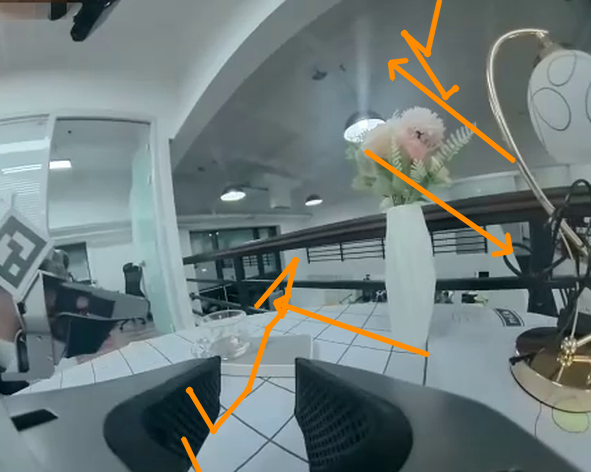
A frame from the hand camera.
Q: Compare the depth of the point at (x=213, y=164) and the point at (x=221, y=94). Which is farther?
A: point at (x=213, y=164)
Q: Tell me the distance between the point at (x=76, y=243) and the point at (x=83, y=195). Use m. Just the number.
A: 1.05
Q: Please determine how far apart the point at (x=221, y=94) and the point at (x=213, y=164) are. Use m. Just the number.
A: 3.09
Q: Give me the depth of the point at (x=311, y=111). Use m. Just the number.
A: 3.11
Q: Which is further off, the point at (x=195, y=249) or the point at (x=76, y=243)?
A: point at (x=195, y=249)
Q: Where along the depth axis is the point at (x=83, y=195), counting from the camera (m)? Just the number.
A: 2.53
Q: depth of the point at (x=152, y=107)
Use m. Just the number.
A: 1.46
